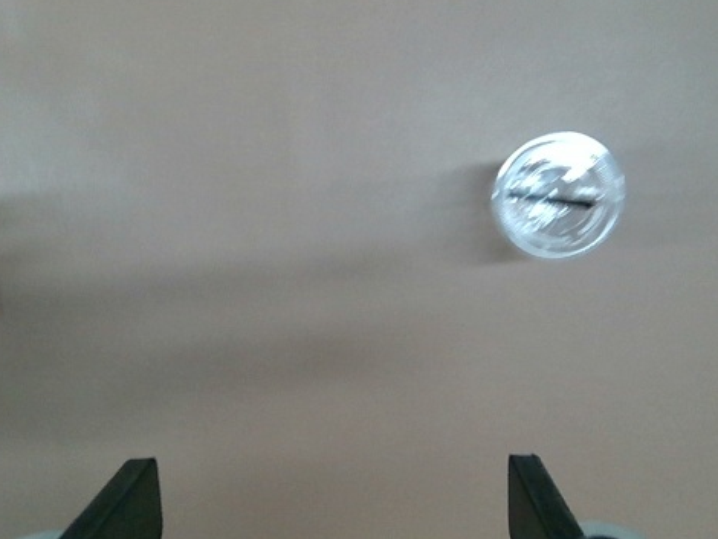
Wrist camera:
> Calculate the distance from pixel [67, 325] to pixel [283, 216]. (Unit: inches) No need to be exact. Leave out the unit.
11
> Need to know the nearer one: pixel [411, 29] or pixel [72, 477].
pixel [411, 29]
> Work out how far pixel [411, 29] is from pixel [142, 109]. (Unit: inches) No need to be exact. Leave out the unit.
11
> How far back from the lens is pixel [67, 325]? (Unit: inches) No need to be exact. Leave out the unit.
26
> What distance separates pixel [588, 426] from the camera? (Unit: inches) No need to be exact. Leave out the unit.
24
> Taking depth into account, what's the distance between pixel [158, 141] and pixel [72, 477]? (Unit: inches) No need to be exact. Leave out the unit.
15
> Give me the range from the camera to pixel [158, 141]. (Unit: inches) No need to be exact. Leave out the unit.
24
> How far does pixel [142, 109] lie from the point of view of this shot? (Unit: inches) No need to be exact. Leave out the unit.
24
